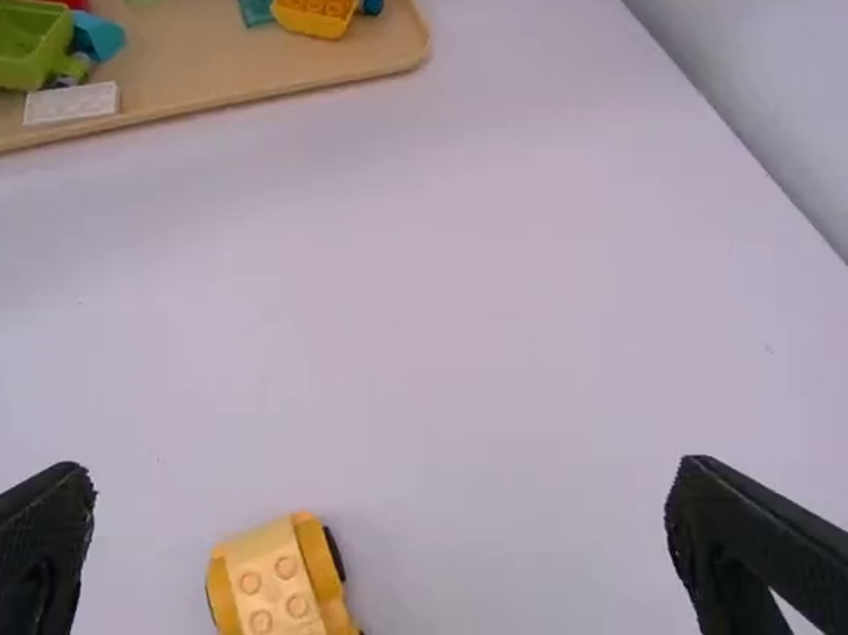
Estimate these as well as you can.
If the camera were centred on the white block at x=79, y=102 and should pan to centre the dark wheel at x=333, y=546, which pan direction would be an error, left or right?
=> Left.
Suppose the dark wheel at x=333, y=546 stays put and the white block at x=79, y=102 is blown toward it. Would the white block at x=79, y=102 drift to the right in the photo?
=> Yes.
